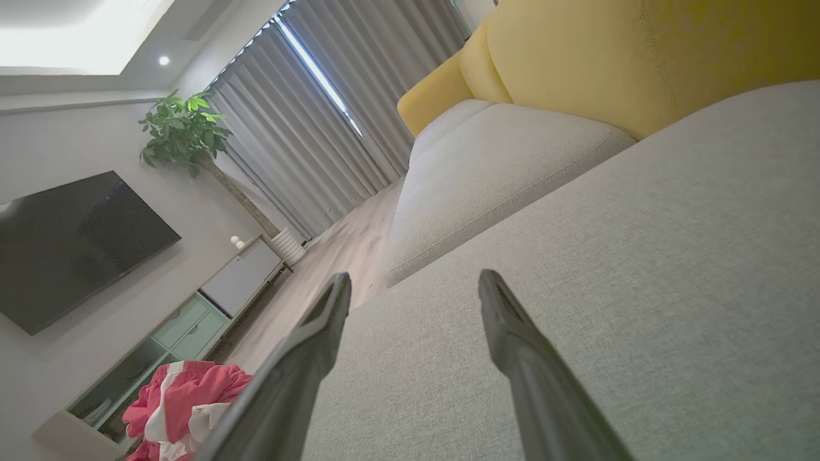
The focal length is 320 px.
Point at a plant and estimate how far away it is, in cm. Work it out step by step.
Position in the image: (186, 131)
Edges: (141, 162), (215, 112)
Apparent span = sqrt((215 - 141)**2 + (162 - 112)**2) = 89 px
True span ~ 80.5 cm
Distance from the camera = focal length * true span / apparent span = 320 * 80.5 / 89 = 289.4 cm
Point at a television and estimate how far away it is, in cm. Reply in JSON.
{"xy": [70, 243], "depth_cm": 190.2}
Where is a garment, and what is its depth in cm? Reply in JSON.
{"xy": [186, 400], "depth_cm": 37.8}
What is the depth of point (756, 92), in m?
0.341
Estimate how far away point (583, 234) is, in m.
0.298
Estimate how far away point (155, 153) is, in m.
2.777
